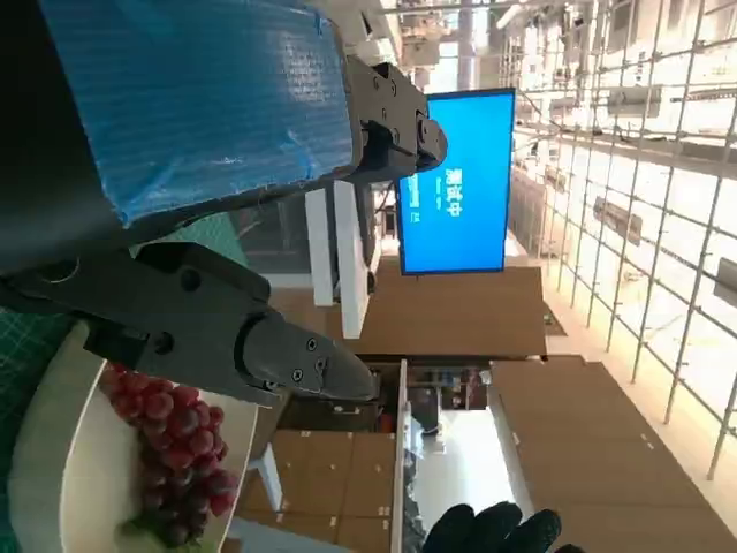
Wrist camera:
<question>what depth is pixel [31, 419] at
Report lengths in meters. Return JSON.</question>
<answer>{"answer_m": 0.235}</answer>
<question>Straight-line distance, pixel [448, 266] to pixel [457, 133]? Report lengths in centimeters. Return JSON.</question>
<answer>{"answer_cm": 44.4}</answer>
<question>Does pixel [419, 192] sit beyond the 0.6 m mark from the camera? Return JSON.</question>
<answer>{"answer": true}</answer>
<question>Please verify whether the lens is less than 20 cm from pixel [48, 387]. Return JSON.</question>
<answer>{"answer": false}</answer>
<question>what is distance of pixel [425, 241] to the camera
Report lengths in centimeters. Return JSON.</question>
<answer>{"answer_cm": 151.7}</answer>
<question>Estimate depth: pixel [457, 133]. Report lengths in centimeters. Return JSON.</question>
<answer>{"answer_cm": 133.1}</answer>
